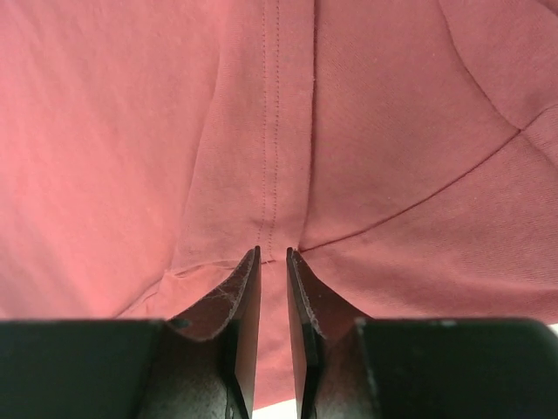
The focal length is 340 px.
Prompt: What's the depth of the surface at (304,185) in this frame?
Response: 6.6 inches.

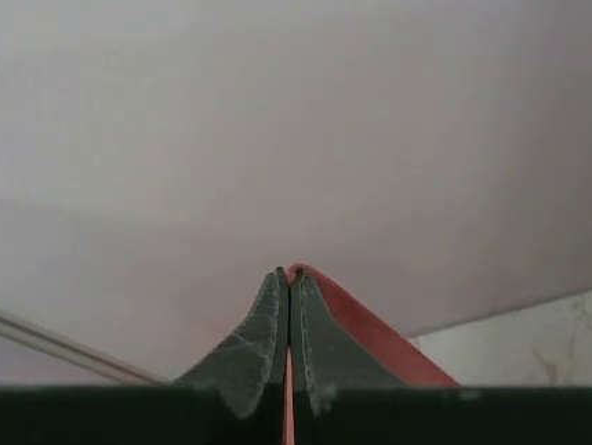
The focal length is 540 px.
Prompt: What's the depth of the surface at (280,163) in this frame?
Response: 20.0 inches.

